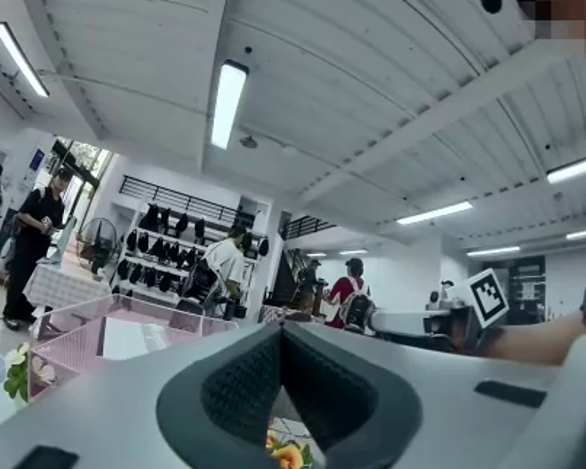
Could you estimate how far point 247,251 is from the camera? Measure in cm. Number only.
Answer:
333.4
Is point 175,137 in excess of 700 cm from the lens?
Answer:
no
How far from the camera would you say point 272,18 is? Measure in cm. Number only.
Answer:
115.6
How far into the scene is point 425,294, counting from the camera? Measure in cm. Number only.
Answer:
459.6
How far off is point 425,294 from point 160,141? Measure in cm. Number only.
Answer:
612.6
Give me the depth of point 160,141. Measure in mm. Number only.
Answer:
3011
